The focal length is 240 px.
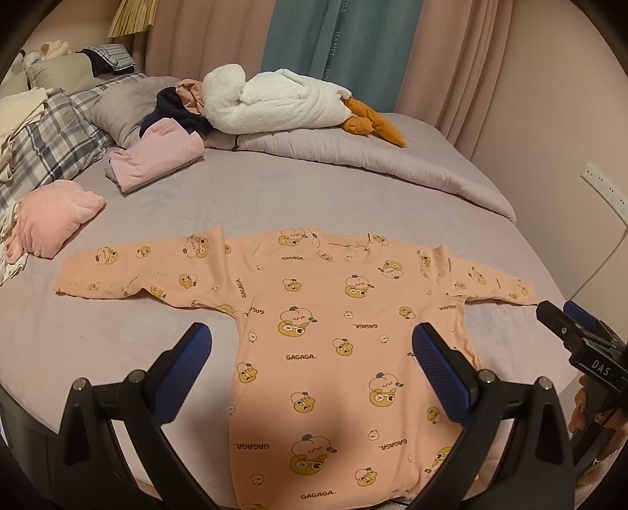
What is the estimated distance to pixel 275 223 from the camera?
0.432 meters

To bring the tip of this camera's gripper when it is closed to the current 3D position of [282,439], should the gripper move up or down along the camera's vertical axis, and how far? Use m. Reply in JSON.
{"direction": "down", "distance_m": 0.143}

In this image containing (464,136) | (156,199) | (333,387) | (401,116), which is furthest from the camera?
(464,136)

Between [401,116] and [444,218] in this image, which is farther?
[401,116]

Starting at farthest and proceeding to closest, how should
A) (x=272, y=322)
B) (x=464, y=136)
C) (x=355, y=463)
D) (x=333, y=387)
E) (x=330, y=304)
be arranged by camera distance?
(x=464, y=136), (x=330, y=304), (x=272, y=322), (x=333, y=387), (x=355, y=463)

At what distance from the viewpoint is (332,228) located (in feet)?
1.486

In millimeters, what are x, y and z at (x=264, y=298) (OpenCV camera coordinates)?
(-66, 54, 309)

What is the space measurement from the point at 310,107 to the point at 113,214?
0.604 metres

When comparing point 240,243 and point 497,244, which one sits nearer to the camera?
point 240,243

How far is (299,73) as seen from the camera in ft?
3.482

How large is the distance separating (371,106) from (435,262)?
1170 millimetres

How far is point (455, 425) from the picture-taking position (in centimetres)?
21.0

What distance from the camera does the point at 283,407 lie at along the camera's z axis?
0.212m

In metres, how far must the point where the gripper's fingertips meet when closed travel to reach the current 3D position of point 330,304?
0.195

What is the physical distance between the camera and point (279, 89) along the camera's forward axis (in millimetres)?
571

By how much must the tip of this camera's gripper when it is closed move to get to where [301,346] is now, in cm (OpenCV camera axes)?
(-1.6, 7.0, 13.8)

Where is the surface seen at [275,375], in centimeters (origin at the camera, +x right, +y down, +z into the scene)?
(-4.2, 12.7, 23.6)

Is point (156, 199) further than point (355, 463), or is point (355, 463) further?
point (156, 199)

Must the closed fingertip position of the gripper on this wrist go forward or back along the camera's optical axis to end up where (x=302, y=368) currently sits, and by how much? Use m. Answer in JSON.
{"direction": "forward", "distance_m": 0.118}

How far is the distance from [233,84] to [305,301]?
1.974ft

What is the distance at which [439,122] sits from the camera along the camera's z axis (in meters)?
1.267

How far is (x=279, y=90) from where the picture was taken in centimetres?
57.1

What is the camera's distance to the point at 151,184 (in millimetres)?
450

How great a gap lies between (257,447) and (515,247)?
85.0 cm

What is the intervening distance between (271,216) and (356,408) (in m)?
0.350

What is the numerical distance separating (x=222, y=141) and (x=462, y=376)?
74.8 cm

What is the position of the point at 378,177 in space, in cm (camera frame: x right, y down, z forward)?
(18.9, -24.0, 67.4)
